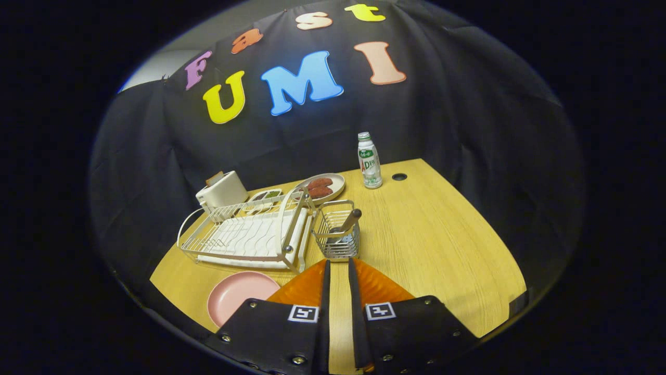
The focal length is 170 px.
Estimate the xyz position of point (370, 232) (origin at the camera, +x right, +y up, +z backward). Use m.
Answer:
(0.071, -0.095, -0.365)

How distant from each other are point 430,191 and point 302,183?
47.7cm

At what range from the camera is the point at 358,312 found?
0.216 feet

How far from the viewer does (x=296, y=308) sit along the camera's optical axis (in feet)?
0.212

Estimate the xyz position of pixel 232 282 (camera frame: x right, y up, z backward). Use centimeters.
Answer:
(-22.8, -21.7, -26.6)

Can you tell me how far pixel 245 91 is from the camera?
0.586 meters

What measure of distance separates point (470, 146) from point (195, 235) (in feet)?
3.738

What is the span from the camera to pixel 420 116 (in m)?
0.602

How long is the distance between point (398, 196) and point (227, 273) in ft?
1.708

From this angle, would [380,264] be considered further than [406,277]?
Yes

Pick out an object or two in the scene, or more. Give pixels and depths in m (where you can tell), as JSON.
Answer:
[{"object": "small divided dish", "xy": [264, 195]}, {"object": "wire basket", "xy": [337, 230]}, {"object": "white dish rack", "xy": [244, 236], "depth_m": 0.441}, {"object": "white toaster", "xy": [223, 190], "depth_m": 0.582}, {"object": "pink plate", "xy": [240, 300]}, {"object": "wooden table", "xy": [442, 250], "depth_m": 0.252}]

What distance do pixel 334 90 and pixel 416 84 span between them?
1.161 feet

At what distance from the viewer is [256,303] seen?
63 millimetres

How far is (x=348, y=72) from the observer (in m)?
0.528

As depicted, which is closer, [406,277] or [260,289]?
[406,277]

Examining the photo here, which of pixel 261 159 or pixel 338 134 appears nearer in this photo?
pixel 338 134

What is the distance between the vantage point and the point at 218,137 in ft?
2.332

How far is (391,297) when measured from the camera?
79 millimetres
